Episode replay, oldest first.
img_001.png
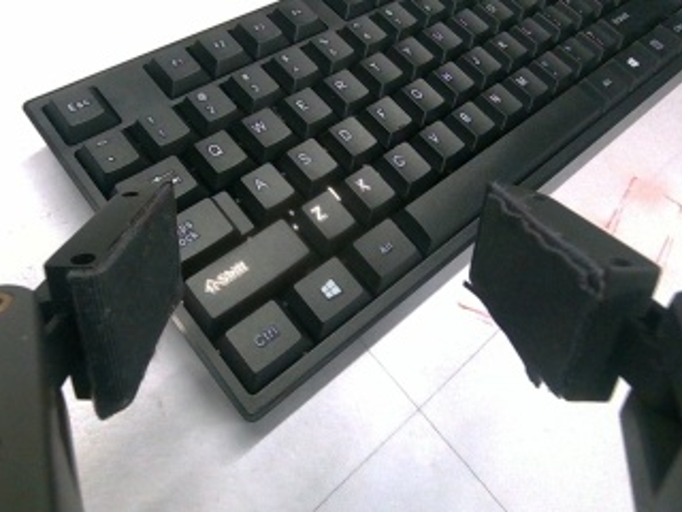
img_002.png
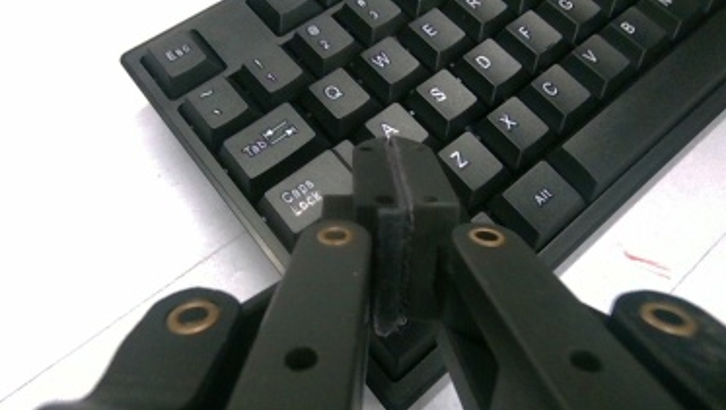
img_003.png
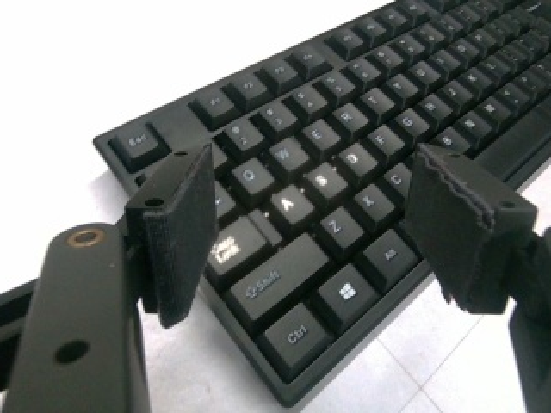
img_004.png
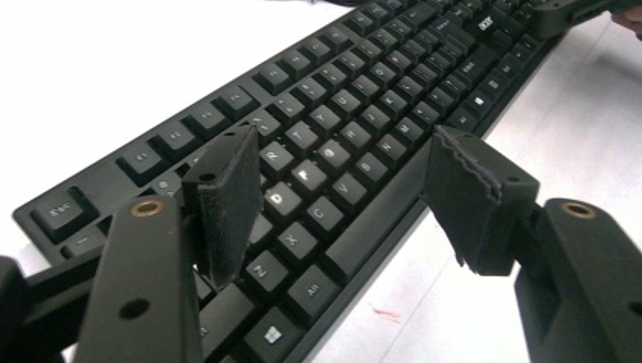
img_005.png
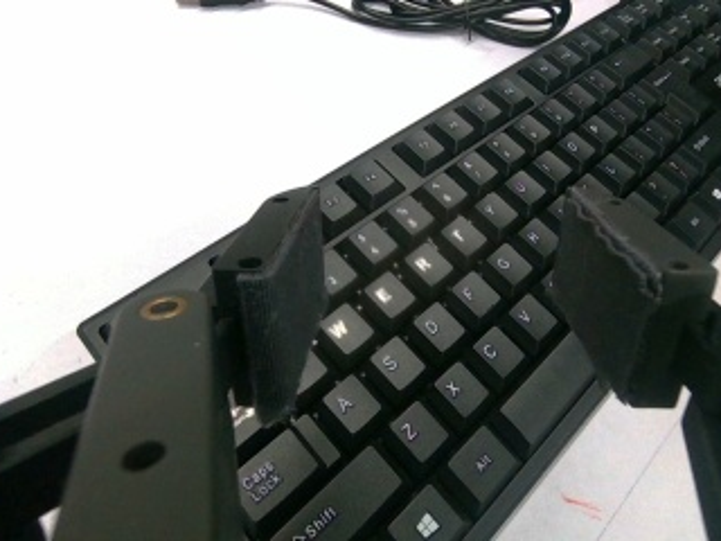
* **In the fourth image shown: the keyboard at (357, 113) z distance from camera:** 19 cm
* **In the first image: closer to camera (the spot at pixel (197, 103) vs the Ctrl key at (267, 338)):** the Ctrl key at (267, 338)
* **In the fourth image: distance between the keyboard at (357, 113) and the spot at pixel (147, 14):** 17 cm
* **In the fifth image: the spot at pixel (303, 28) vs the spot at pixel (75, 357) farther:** the spot at pixel (303, 28)
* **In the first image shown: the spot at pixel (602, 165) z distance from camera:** 21 cm
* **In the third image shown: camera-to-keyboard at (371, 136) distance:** 17 cm
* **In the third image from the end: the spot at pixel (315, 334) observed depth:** 12 cm
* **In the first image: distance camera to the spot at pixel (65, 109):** 14 cm
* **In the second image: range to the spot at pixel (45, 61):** 14 cm
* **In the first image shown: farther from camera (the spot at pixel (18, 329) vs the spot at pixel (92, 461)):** the spot at pixel (92, 461)
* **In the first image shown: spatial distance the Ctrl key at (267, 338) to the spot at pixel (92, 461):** 6 cm
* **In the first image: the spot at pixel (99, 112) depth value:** 14 cm
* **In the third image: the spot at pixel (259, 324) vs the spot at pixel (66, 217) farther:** the spot at pixel (66, 217)
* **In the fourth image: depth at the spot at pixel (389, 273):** 17 cm
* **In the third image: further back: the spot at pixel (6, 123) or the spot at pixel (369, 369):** the spot at pixel (6, 123)
